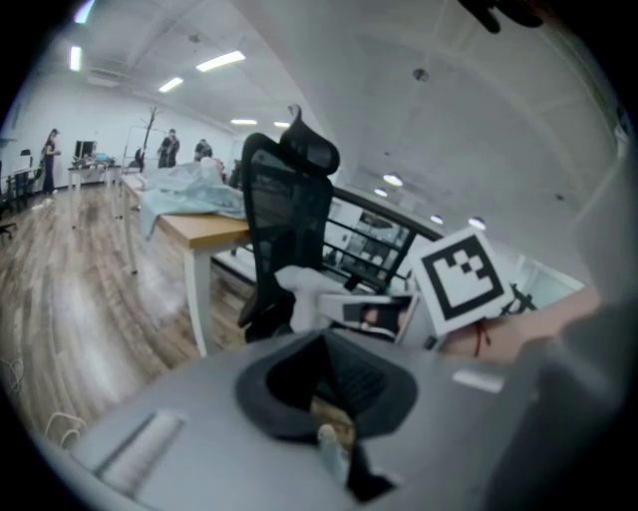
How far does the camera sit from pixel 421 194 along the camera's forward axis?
4.670 metres

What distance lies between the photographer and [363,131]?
3.084m

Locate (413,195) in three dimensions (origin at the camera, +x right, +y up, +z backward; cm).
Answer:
(360.6, 237.4, -504.3)

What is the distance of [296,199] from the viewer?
0.492m

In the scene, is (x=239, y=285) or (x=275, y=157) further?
(x=239, y=285)

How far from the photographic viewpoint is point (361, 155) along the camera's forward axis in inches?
164.29

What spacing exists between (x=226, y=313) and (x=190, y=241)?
89.9 cm

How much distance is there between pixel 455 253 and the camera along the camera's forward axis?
3.51 inches

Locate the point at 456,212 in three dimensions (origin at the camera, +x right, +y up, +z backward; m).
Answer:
(4.999, 1.630, -4.292)

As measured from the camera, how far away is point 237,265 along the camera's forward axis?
1.343 meters

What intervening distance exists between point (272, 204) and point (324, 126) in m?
2.707

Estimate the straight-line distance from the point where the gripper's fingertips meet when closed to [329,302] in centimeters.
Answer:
6.4

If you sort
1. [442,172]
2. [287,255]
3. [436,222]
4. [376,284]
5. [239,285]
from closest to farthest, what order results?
[287,255], [376,284], [239,285], [442,172], [436,222]

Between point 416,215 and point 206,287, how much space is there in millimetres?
7159

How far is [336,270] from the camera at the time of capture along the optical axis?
119.1 cm

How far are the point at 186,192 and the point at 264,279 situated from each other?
39.9 cm

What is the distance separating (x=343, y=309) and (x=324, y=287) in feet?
0.161

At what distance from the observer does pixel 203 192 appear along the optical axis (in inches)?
16.73

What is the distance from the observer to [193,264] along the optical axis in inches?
11.42

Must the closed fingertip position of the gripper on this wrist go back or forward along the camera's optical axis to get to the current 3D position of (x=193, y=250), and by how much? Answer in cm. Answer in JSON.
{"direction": "forward", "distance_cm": 16.5}

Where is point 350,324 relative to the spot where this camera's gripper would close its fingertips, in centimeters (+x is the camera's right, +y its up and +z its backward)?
(2.4, -1.8, -3.7)

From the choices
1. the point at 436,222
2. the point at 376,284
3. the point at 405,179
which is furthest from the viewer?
the point at 436,222

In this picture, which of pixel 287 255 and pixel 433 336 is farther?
pixel 287 255

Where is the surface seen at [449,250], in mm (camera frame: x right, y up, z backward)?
(97, 5, -92)

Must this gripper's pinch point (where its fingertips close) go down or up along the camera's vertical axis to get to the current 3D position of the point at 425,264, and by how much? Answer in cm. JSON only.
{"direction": "up", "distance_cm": 4.7}

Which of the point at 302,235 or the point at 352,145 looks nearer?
the point at 302,235

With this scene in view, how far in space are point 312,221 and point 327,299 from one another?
490 mm
